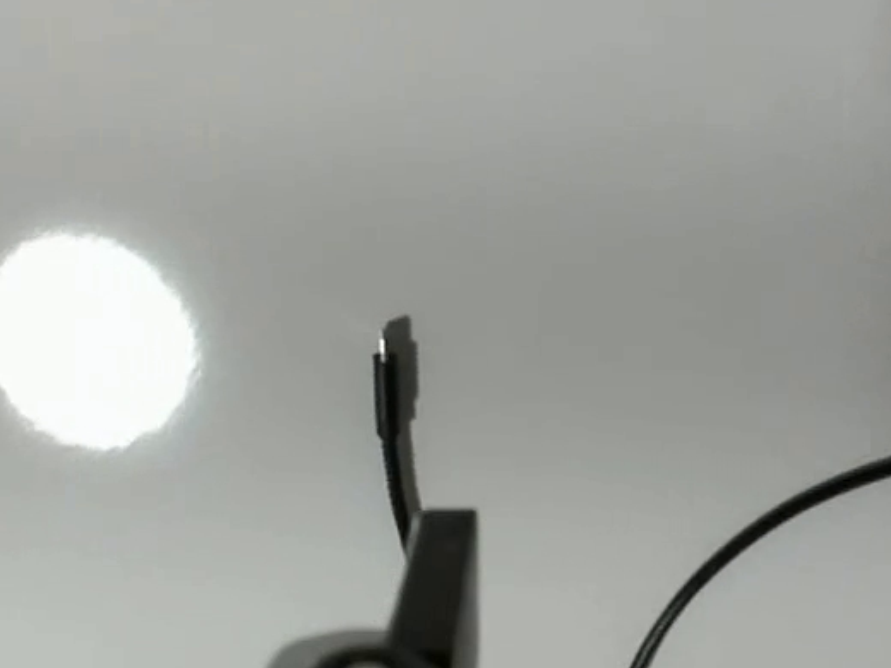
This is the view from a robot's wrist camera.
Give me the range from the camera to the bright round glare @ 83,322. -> About 29.9 cm.
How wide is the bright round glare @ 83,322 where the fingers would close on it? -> About 5.3 cm.
